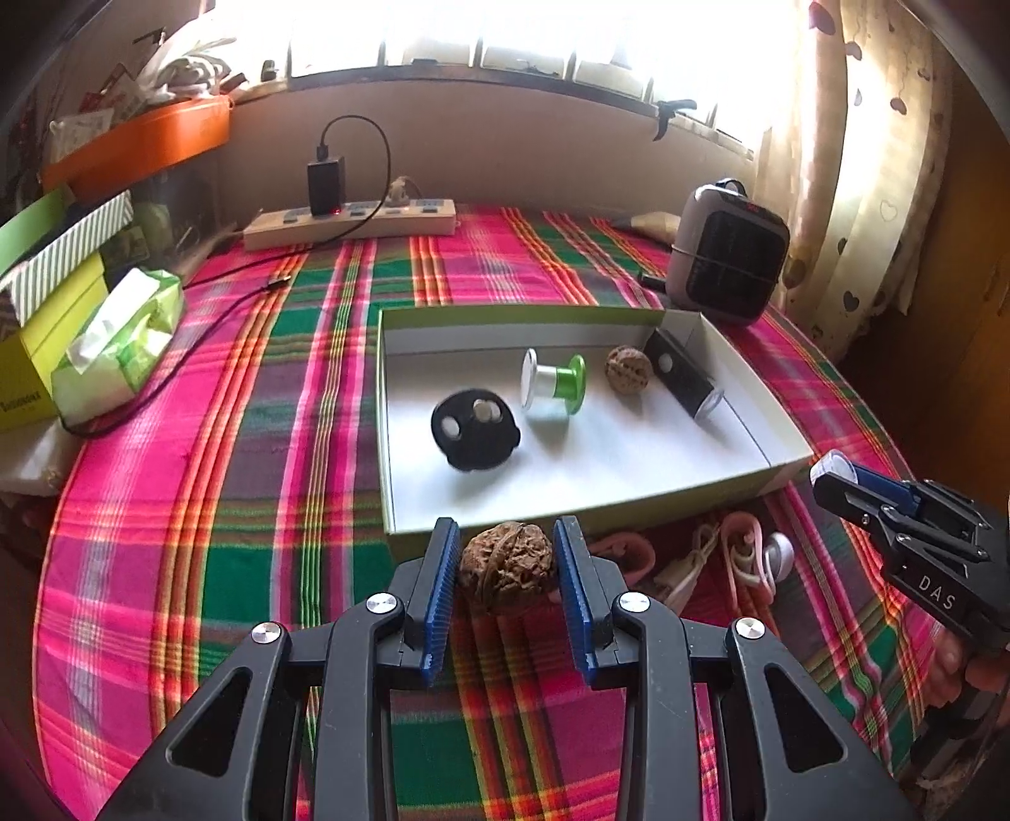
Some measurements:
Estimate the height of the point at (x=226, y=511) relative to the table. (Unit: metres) Its height is 0.000m.
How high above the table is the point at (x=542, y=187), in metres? It's 0.030m up.
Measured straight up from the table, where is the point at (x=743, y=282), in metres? It's 0.055m up.
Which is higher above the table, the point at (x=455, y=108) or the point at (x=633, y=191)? The point at (x=455, y=108) is higher.
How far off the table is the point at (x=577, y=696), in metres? Its height is 0.000m.
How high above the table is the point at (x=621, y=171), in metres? Its height is 0.081m.
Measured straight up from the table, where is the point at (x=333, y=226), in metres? It's 0.016m up.
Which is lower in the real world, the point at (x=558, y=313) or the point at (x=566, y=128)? The point at (x=558, y=313) is lower.
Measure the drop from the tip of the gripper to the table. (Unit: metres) The drop is 0.036m.
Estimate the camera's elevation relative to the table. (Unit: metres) It's 0.156m up.
